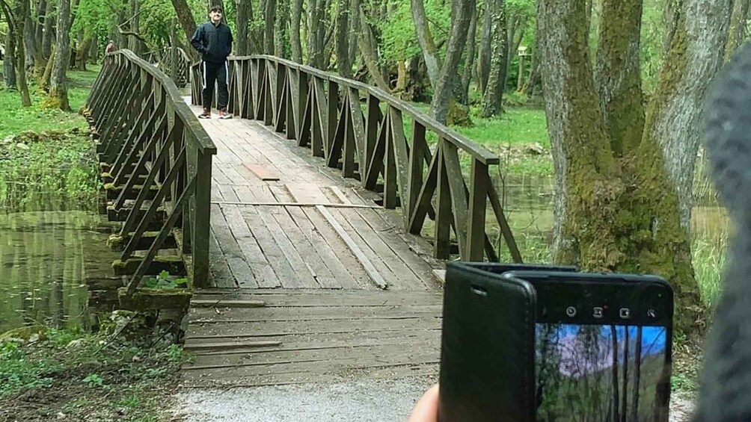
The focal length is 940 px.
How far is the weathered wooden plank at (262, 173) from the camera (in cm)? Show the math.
Edge pixels: (246, 163), (275, 181)
True size ≈ 36.2 cm
Size in pixels = √((275 − 246)² + (181 − 163)²) = 34 px
Distance from the camera = focal length × true size ÷ size in pixels = 940 × 36.2 ÷ 34 = 1000.8 cm
